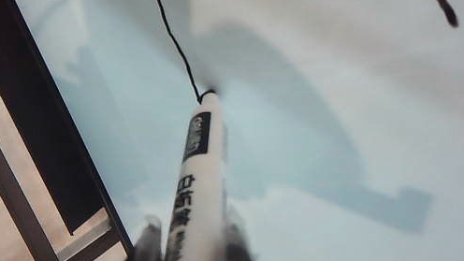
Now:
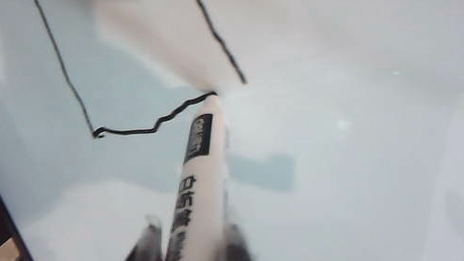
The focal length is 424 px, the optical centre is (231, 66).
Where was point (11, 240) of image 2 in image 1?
[104, 209]
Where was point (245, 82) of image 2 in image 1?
[450, 25]
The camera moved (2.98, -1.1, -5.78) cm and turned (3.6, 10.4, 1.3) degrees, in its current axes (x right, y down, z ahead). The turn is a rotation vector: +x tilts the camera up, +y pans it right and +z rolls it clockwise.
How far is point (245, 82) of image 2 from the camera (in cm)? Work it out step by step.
In image 1: (450, 25)
Lens distortion: small
Without the rotation = (450, 25) rotated by (-3.6, -10.4, -1.3) degrees = (359, 50)
Shift in x = 359 − 245 = 114 px
Pixels from centre = 359 − 231 = 128 px
Depth = (focal length × move right − pixels from centre × move ahead) ÷ shift = (424 × 2.98 − 128 × (-5.78)) ÷ 114 = (1263.52 − (-739.84)) ÷ 114 = 2003.36 ÷ 114 = 17.6 cm
